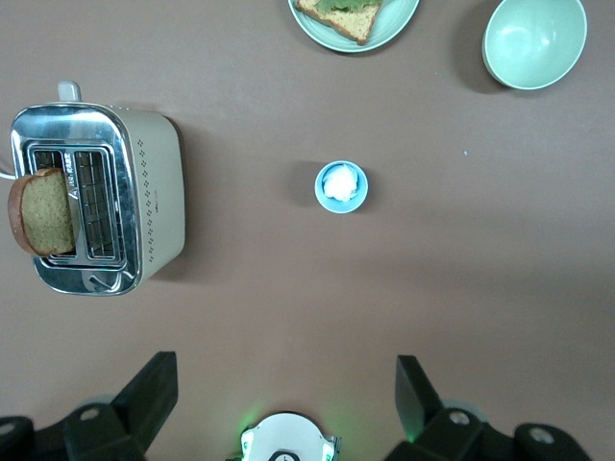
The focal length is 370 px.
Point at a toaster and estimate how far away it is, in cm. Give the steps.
Position in the image: (118, 157)
Edge pixels: (90, 103), (112, 294)
Size in the image = √((112 - 90)² + (294 - 103)²) = 192 px
Real size ≈ 25.0 cm
Distance from the camera = focal length × real size / size in the image = 370 × 25.0 / 192 = 48.2 cm
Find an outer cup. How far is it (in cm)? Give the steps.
Position in the image: (338, 206)
Edge pixels: (315, 187), (367, 187)
Size in the image = 367 - 315 = 52 px
Real size ≈ 8.2 cm
Distance from the camera = focal length × real size / size in the image = 370 × 8.2 / 52 = 58.3 cm
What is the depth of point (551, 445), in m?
0.09
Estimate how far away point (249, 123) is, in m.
0.61
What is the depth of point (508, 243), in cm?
63.5
